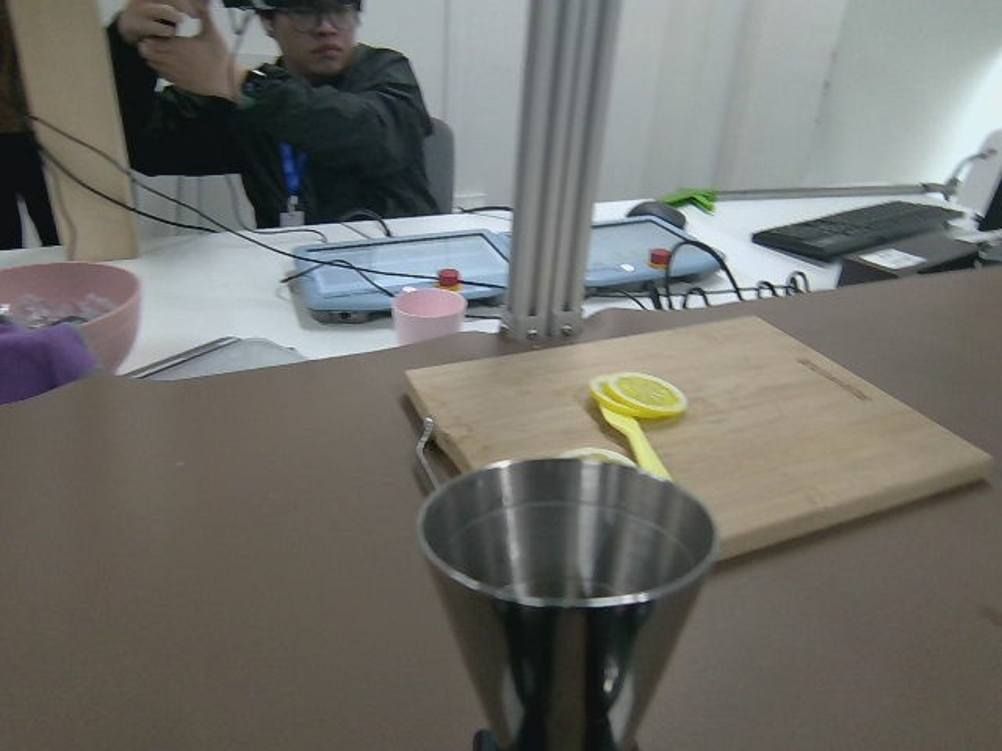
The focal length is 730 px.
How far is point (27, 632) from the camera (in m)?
0.341
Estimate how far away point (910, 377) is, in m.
0.603
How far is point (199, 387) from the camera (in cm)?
54.1
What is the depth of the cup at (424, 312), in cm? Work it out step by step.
Actual size ≈ 7.7 cm
Edge pixels: (393, 320), (465, 304)
Size in the image = √((465 - 393)² + (320 - 304)²) = 74 px
Depth = focal length × actual size / size in the image = 730 × 7.7 / 74 = 76.0 cm
